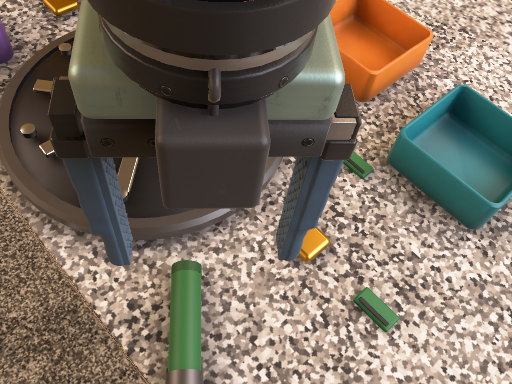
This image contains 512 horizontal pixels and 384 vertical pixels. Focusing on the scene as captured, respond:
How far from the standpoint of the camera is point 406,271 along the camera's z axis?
0.421 m

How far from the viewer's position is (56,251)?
401 millimetres

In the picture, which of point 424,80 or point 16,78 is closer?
point 16,78

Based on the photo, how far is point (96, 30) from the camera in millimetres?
145

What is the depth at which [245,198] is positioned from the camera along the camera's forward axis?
0.155 metres

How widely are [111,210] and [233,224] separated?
22.0 cm

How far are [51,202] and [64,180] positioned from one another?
0.023 meters

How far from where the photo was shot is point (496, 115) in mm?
484

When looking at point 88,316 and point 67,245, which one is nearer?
point 67,245

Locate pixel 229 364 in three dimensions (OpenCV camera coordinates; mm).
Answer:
(-20, 129, 364)

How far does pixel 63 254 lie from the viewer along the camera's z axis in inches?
15.74

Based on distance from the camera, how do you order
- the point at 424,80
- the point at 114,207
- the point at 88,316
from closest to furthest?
the point at 114,207
the point at 424,80
the point at 88,316

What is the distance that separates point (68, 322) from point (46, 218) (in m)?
0.785

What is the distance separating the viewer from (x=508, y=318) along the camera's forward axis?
40.6 cm

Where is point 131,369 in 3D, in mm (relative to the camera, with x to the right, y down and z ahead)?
(-272, 388, 1067)

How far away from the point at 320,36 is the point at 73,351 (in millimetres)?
1091

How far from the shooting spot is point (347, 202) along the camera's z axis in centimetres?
45.5

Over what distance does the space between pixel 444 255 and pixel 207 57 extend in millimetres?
373

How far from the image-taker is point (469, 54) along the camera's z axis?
1.939 feet

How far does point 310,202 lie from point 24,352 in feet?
3.460

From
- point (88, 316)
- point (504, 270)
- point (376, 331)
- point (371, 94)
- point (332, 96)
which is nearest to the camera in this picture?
point (332, 96)

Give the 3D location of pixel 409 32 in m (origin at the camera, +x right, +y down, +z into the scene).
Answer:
(0.175, -0.182, 0.556)

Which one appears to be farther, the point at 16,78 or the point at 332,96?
the point at 16,78
